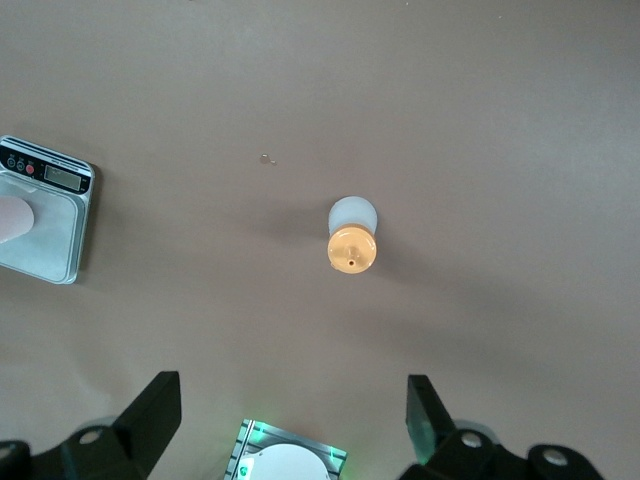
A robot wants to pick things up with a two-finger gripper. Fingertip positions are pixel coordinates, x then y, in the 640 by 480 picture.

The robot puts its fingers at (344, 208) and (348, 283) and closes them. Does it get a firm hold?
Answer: Yes

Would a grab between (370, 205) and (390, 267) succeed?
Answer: No

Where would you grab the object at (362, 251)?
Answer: [[319, 246], [384, 247]]

